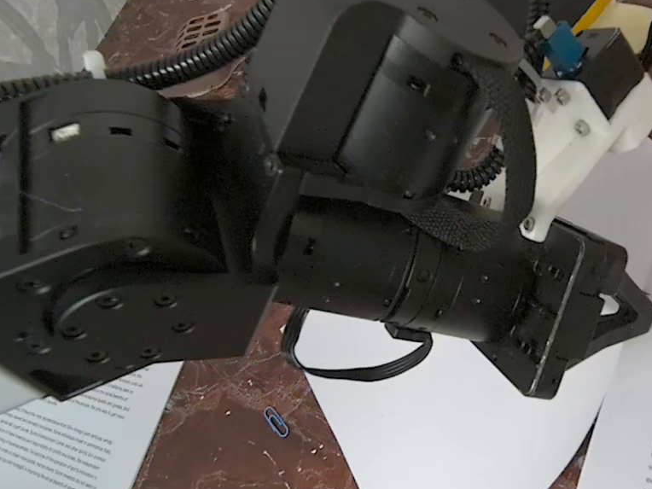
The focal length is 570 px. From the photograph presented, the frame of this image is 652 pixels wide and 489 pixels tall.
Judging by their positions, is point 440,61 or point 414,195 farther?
point 414,195

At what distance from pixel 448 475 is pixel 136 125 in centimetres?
27.2

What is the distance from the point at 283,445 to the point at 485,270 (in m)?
0.26

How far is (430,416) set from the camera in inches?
14.99

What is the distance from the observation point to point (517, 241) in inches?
9.30

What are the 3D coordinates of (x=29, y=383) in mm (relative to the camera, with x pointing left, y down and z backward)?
(82, 38, -196)

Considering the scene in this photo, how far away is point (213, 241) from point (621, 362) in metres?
0.27

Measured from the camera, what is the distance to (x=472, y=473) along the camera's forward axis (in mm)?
350

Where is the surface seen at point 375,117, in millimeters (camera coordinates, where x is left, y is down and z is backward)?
(-16, -35, -174)

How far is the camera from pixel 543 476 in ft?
1.07

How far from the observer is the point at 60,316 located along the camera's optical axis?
0.574 ft

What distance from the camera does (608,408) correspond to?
31.9 cm

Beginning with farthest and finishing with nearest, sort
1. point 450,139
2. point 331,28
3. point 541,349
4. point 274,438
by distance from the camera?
point 274,438 → point 541,349 → point 450,139 → point 331,28

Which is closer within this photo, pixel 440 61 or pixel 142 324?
pixel 440 61

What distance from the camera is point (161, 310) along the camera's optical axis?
18.3 cm

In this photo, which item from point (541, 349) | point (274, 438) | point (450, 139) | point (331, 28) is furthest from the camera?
point (274, 438)

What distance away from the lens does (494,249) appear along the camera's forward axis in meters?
0.23

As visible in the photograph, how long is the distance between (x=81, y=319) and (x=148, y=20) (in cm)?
69.8

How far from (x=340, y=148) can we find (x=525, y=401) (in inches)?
9.42

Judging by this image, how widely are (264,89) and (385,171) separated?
0.04m

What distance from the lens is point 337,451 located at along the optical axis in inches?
16.10

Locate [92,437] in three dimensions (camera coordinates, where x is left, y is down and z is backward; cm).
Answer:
(18.0, 14.8, -53.7)

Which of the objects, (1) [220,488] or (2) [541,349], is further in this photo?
(1) [220,488]
